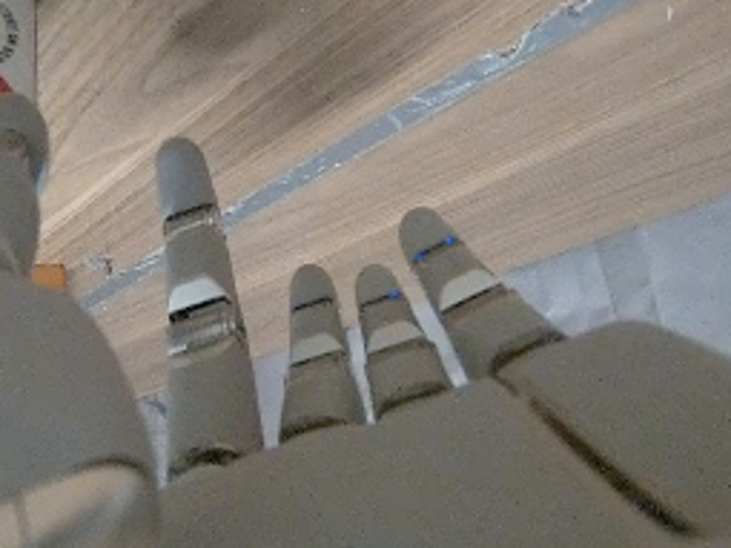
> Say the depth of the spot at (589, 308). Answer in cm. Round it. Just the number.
49
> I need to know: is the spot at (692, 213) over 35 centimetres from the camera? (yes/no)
yes
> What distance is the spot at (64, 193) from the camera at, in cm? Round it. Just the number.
27
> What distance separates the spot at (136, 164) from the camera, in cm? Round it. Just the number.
26
